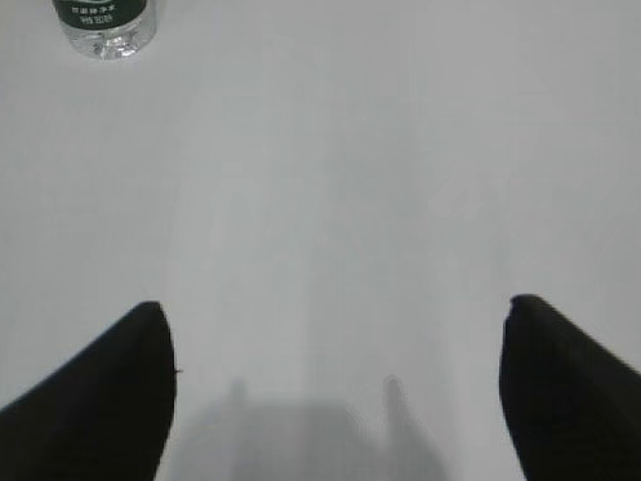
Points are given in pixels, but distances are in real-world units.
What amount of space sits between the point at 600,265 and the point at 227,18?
284 mm

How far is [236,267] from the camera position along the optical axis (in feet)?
1.046

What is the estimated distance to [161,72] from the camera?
1.312 feet

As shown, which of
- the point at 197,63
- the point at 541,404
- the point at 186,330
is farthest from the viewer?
the point at 197,63

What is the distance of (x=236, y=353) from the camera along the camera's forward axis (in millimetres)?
294

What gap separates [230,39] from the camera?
16.35 inches

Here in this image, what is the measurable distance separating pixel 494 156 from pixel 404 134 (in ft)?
0.173

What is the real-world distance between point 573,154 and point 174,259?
0.226m

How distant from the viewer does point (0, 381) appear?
0.960 ft

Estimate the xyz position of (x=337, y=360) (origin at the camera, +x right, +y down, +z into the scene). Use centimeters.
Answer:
(0.8, 5.5, 29.0)

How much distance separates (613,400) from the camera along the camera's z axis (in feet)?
0.267

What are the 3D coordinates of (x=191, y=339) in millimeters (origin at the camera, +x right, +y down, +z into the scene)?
(-60, 46, 299)

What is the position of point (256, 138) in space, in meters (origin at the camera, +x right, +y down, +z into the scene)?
(-0.037, -0.059, 0.365)

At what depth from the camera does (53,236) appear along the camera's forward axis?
333 mm

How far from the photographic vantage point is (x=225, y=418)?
279 millimetres

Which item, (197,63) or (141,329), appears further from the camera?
(197,63)

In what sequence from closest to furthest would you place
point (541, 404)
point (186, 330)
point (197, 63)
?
1. point (541, 404)
2. point (186, 330)
3. point (197, 63)

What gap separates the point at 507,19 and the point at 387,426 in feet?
0.936

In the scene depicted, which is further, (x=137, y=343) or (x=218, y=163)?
(x=218, y=163)

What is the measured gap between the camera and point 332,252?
321mm

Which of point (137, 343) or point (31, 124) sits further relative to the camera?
point (31, 124)

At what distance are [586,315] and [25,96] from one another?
34.2 centimetres

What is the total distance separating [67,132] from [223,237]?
0.403 ft
